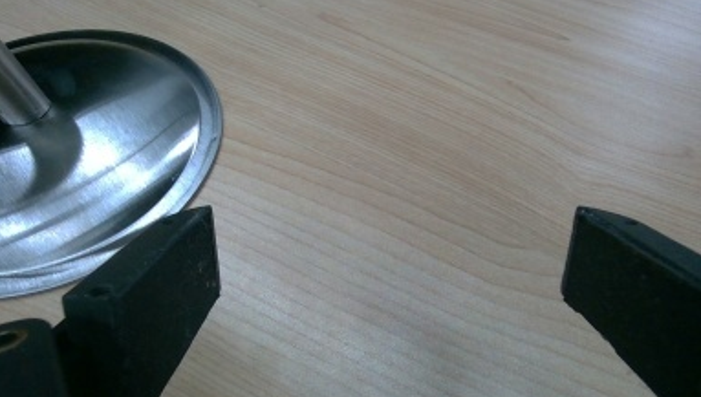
(1) As seen in the photo, which lies farther from the camera: the point at (590, 383) or the point at (562, 182)?
Solution: the point at (562, 182)
(2) Compare the point at (359, 70) with the point at (313, 242): which one is closer to the camera?
Solution: the point at (313, 242)
(3) Measure the straight-line distance from the point at (383, 61) to the point at (590, 383).
Solution: ~17.3 centimeters
(4) Measure the straight-line distance from the point at (359, 70) to the point at (313, 242).
Solution: ~10.3 centimeters
(5) Quick check: how far is the point at (125, 15) from the point at (546, 229)?
Solution: ~24.7 centimeters
(6) distance camera the point at (125, 15)
Solution: ~22.5 centimeters
